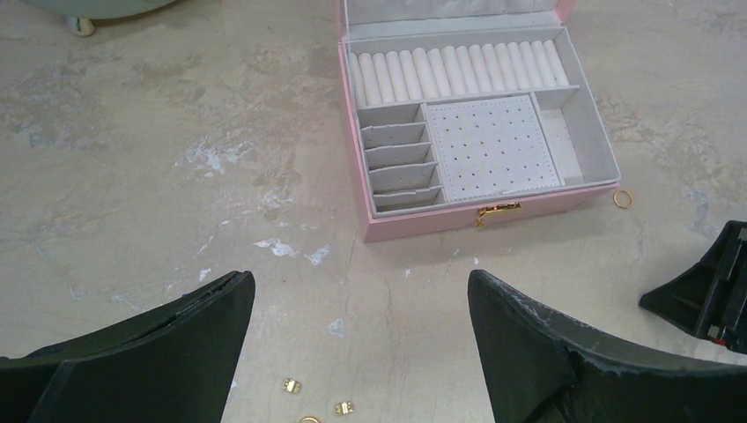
**Please say if the gold clasp at (x=512, y=206) is on the left or right of the tool.**
right

**distance left right from fingers to the pink rectangular jewellery box at (x=478, y=141)? In inches, please. Round it.**
4 right

**The gold clasp at (x=512, y=206): how far in front of the fingers, along the direction the hand points? In inches, please. Round it.**
6

**Please tell me the depth of the pink rectangular jewellery box at (x=478, y=141) as seen from the camera. In inches, please. Round it.**
13

